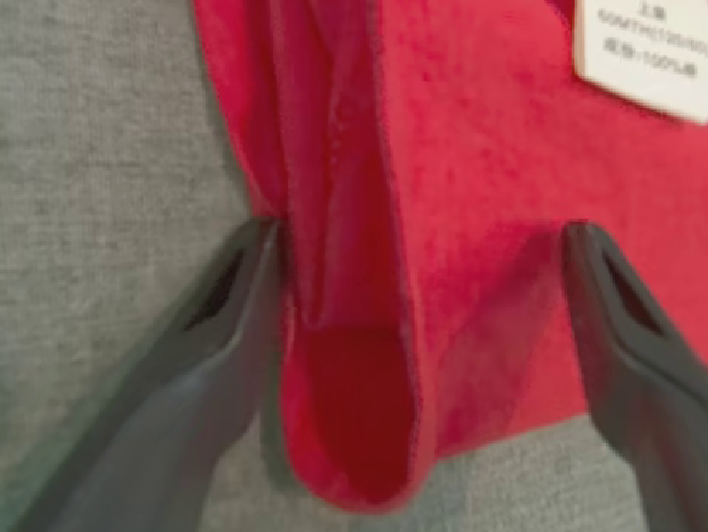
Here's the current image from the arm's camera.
> Point (502, 502) or point (102, 357): which one is farther away from the camera?
point (502, 502)
> Point (618, 389) or point (457, 422): which one is farther away from the camera?
point (457, 422)
> Point (540, 525) or point (248, 345): which one is farther away from the camera?
point (540, 525)
> For this image, determine the depth of point (434, 522).
about 11.0 cm
